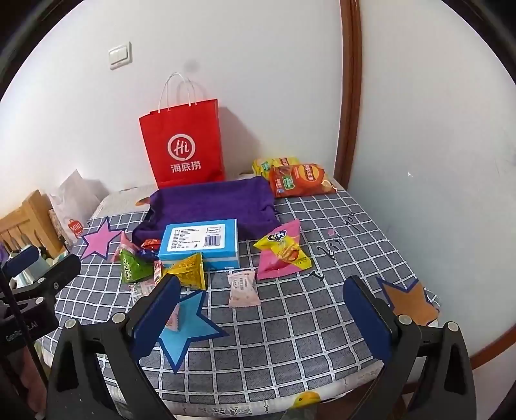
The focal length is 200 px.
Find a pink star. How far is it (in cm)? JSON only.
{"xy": [97, 241], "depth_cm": 42.8}
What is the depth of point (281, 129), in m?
0.656
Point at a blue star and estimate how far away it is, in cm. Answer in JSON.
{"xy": [194, 327], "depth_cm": 27.9}
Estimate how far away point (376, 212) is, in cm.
63.1
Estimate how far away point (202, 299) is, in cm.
32.7
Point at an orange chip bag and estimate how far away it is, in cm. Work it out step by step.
Pixel: (294, 180)
Opposite edges: (269, 182), (327, 178)
Span in the image = √((327 - 269)² + (182 - 178)²) = 58 px
Physical span ≈ 17.5 cm
Depth = focal length × physical span / span in the image = 200 × 17.5 / 58 = 60.3 cm
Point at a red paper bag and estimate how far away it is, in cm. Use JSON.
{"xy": [181, 136], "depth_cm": 49.1}
